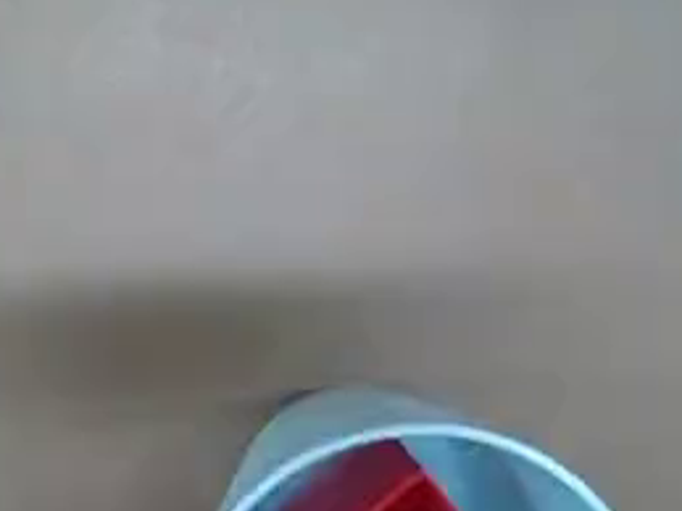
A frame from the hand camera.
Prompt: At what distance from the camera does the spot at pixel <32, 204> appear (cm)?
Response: Approximately 22.5 cm

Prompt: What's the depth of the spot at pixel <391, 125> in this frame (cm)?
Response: Approximately 23.4 cm

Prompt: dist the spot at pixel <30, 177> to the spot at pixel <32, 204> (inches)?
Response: Approximately 0.2 in

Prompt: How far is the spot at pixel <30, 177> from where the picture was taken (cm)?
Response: Approximately 22.5 cm

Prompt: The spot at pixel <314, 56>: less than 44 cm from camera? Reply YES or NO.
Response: YES

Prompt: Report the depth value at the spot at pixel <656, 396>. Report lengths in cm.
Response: Approximately 24.6 cm

